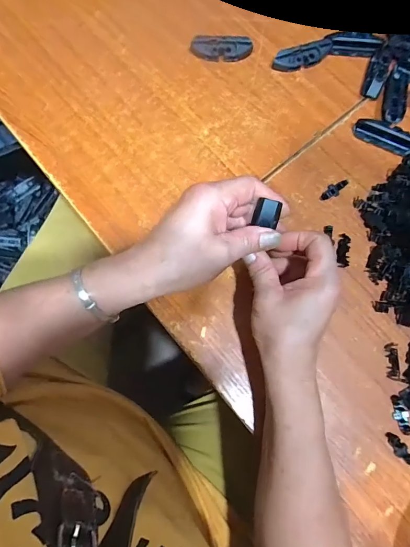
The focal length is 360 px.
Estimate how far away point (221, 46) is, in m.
0.415
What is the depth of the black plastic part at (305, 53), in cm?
42.6
